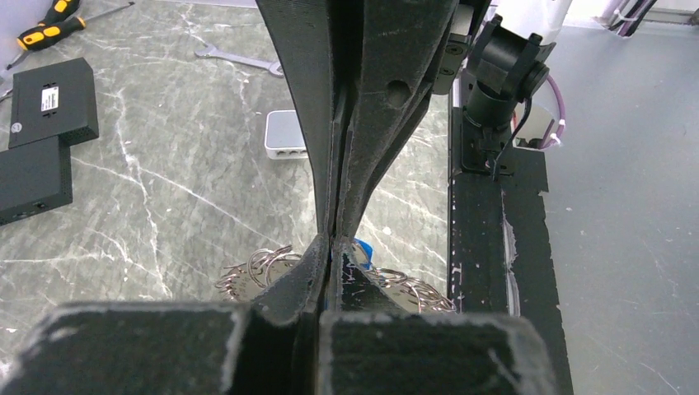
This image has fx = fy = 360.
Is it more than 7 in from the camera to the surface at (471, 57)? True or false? true
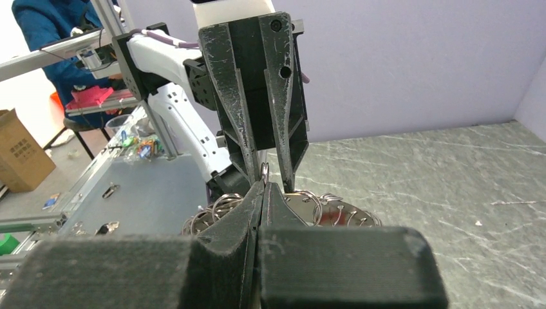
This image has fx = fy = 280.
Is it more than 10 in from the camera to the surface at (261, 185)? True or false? false
